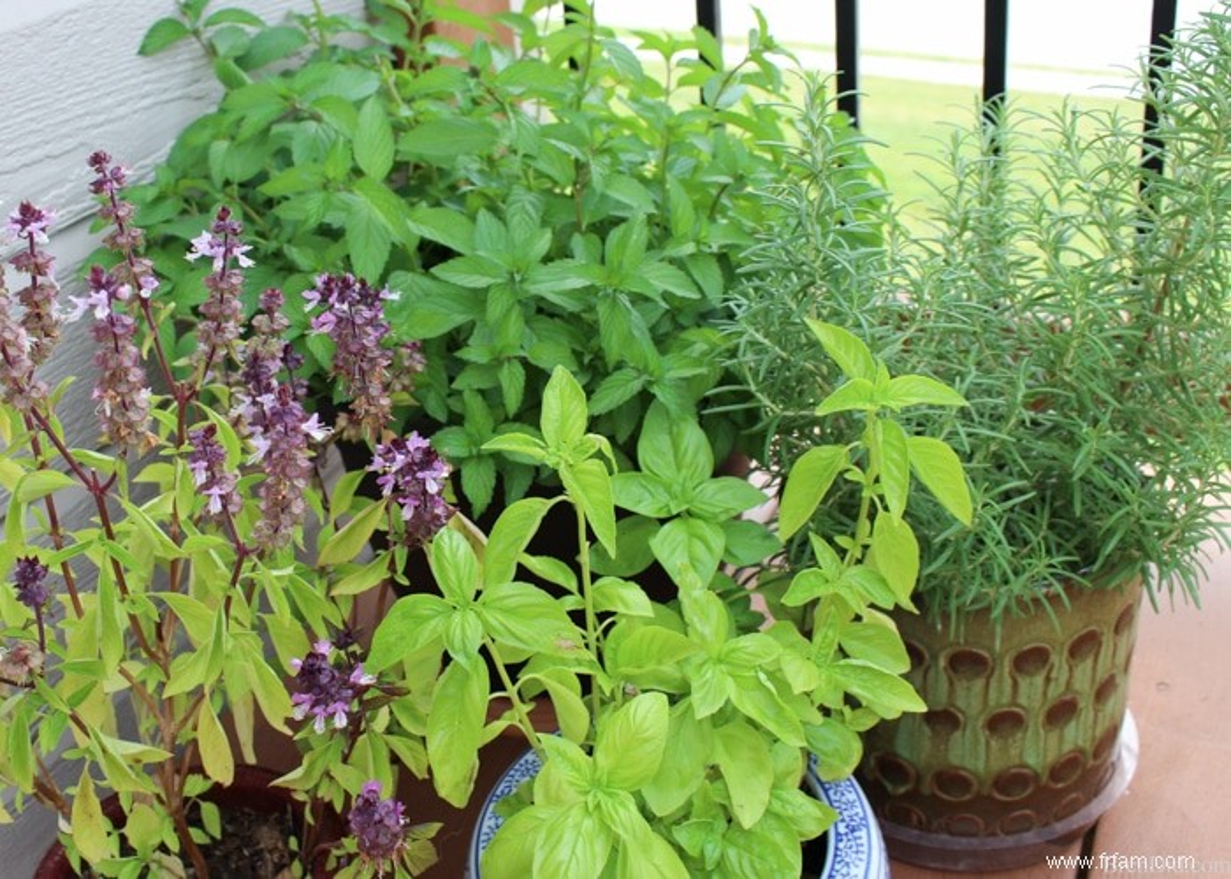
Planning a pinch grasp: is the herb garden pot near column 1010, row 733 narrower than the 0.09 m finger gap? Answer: Nope.
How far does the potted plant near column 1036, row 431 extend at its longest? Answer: At full length, the potted plant near column 1036, row 431 measures close to 0.5 m.
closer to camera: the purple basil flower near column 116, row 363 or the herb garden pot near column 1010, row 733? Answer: Looking at the purple basil flower near column 116, row 363 and the herb garden pot near column 1010, row 733, what sits nearer the lens is the purple basil flower.
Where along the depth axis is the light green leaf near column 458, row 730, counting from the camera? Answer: The distance between the lens and the light green leaf near column 458, row 730 is 1.4 m.
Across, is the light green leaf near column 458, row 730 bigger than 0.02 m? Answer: Yep.
